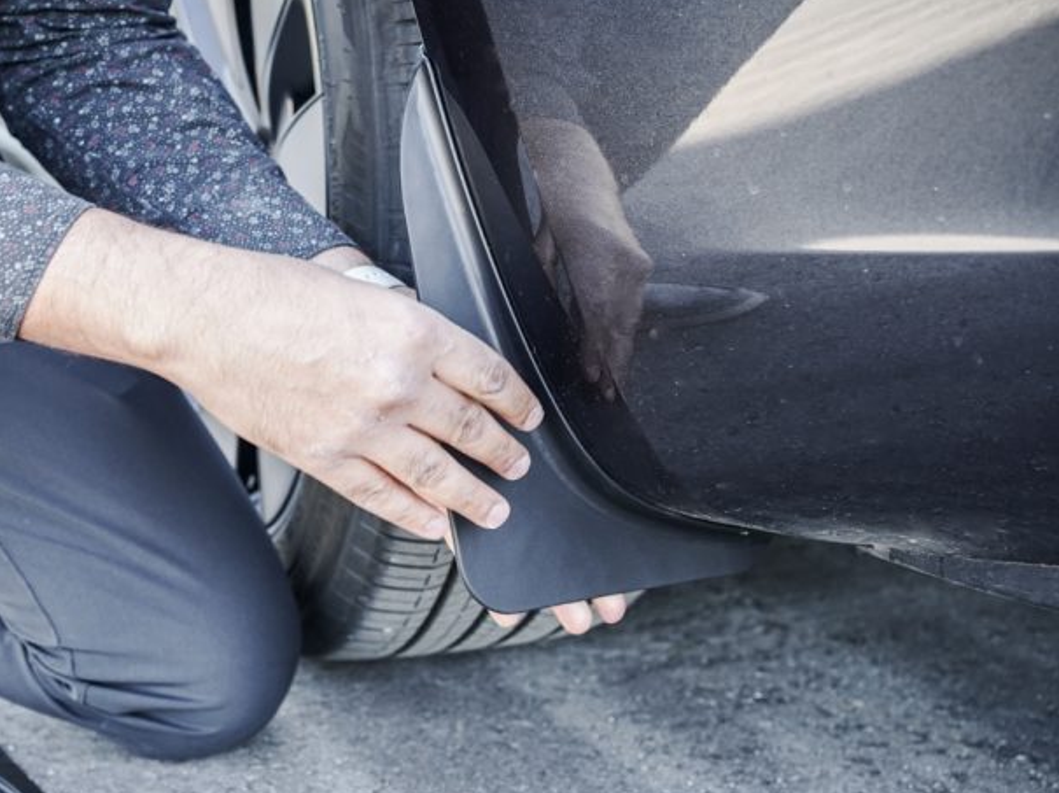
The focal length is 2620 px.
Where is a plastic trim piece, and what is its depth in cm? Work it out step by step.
Position in the image: (562, 477)
Opposite edges: (412, 90), (611, 590)
Apparent span = √((611 − 412)² + (590 − 90)²) = 538 px
Actual span ≈ 27.3 cm
Depth = focal length × actual span / apparent span = 2620 × 27.3 / 538 = 132.9 cm
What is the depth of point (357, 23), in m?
1.461
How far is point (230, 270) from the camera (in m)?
1.292
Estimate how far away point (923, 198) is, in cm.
115.7
